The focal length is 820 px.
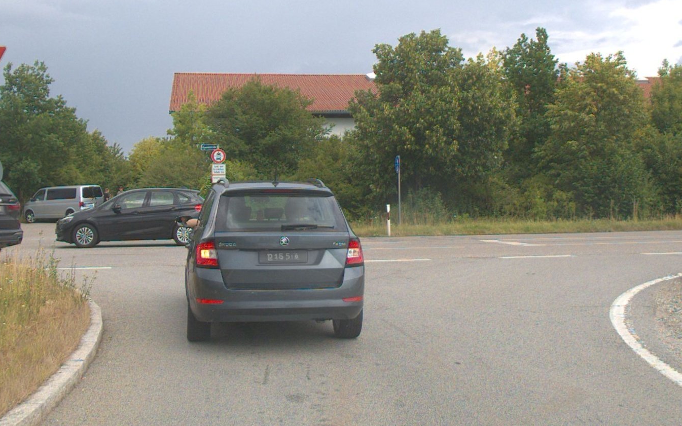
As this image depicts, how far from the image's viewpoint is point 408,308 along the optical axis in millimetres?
9698

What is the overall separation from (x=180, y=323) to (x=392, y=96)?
30039 millimetres

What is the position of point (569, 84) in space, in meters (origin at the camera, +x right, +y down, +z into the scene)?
(11.02, -5.92, 39.45)

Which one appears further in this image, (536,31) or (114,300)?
(536,31)

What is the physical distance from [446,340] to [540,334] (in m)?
1.06

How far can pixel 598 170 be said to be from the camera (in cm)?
3611

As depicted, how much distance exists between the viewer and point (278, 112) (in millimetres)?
41285

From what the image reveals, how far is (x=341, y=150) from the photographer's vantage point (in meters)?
41.6

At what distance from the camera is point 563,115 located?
38.6 m

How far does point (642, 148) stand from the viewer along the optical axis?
40299 mm

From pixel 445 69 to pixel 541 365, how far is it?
1247 inches

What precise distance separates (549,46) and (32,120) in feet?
101

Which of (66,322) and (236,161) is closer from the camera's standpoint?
(66,322)

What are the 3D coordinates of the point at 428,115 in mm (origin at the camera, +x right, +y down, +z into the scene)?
(3741, -3976, 34788)

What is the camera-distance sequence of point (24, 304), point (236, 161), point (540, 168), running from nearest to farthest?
point (24, 304) < point (236, 161) < point (540, 168)

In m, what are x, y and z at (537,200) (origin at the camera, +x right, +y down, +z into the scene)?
(8.66, -0.52, 36.37)

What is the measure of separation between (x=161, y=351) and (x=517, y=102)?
1505 inches

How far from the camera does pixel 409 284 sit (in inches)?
469

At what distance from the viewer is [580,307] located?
9.76 meters

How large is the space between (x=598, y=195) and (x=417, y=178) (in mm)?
7938

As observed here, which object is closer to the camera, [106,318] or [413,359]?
[413,359]

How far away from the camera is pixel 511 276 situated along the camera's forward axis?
12711 millimetres

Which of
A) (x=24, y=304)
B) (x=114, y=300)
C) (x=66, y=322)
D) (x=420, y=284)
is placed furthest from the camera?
(x=420, y=284)
